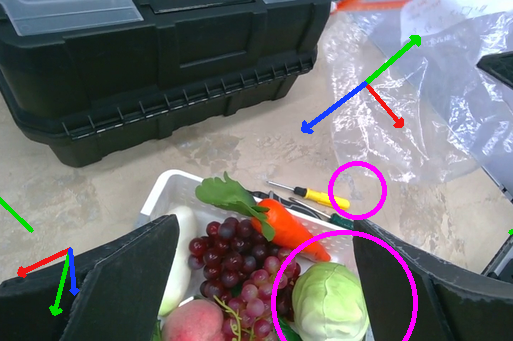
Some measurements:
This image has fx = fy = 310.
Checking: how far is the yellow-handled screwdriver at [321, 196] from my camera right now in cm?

Approx. 50.6 centimetres.

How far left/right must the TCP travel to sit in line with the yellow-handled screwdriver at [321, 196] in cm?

Right 7.6 centimetres.

